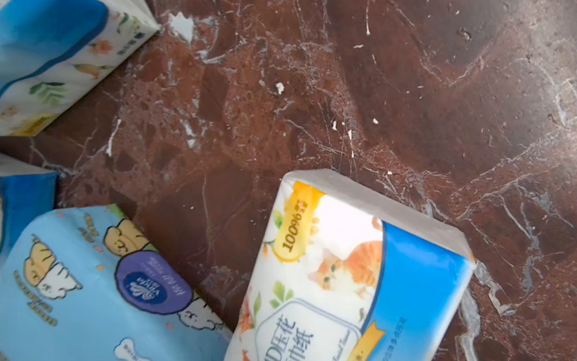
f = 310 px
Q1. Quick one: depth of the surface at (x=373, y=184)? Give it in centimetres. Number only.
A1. 18.7

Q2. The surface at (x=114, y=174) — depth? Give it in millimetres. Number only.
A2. 257

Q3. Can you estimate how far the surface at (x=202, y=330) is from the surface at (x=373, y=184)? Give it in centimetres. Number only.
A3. 14.1

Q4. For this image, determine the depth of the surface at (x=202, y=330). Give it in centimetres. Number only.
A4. 20.7

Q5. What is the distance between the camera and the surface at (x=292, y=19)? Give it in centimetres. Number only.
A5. 20.1

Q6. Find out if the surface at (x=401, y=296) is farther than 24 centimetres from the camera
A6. no

